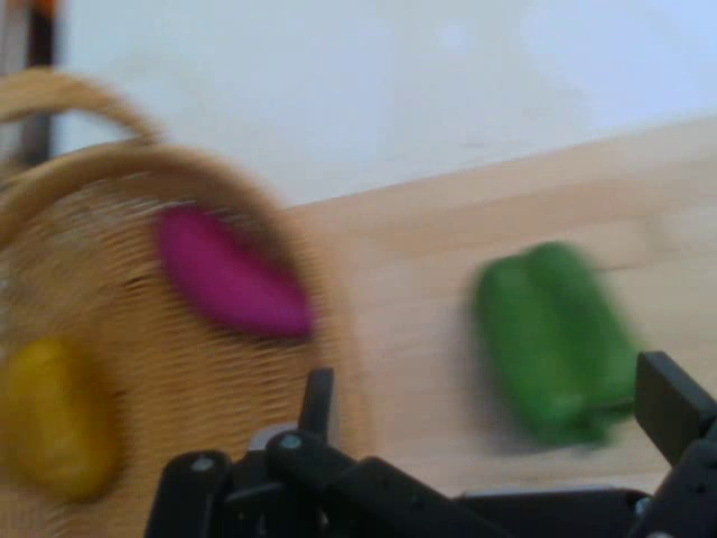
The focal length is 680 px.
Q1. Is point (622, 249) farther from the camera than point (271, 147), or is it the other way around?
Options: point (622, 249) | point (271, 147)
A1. point (271, 147)

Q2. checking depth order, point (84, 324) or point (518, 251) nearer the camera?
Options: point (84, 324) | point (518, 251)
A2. point (518, 251)

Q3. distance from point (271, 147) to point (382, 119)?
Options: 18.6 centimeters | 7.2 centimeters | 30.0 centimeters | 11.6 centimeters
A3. 7.2 centimeters

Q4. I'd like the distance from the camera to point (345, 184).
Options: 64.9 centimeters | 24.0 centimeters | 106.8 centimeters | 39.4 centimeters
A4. 39.4 centimeters

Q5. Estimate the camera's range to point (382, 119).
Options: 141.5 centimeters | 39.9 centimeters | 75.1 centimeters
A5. 39.9 centimeters

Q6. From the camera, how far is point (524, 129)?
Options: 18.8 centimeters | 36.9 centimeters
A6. 36.9 centimeters

